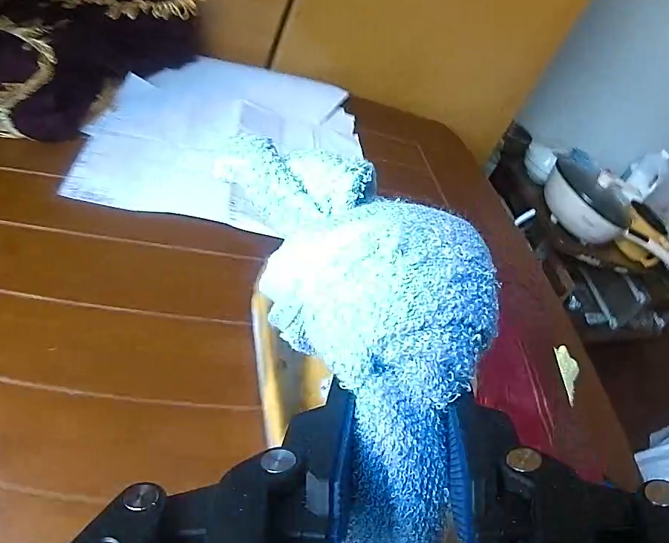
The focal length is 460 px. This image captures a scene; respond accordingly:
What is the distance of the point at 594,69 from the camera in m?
1.278

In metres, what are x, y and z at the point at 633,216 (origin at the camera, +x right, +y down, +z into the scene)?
(0.866, -0.156, 1.124)

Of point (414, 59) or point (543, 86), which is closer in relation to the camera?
point (414, 59)

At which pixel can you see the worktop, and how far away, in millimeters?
(14,303), 246 millimeters

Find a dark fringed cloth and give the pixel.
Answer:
[14, 66]

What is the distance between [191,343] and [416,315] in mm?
224

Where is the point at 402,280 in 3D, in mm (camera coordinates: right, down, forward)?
(13, 2, 89)

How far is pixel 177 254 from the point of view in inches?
12.80

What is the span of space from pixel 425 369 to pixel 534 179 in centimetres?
132.0

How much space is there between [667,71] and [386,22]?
144.9cm

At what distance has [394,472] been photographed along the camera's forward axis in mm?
90

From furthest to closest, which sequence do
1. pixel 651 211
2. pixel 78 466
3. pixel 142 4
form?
pixel 651 211 > pixel 142 4 > pixel 78 466

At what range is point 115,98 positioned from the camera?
1.396 feet

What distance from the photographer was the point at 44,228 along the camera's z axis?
0.961 feet

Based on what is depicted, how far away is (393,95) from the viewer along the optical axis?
65.8 cm

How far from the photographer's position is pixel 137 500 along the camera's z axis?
2.81 inches

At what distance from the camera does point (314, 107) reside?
1.807ft

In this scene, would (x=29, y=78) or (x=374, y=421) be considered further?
(x=29, y=78)

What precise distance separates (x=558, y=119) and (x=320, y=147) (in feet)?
4.241
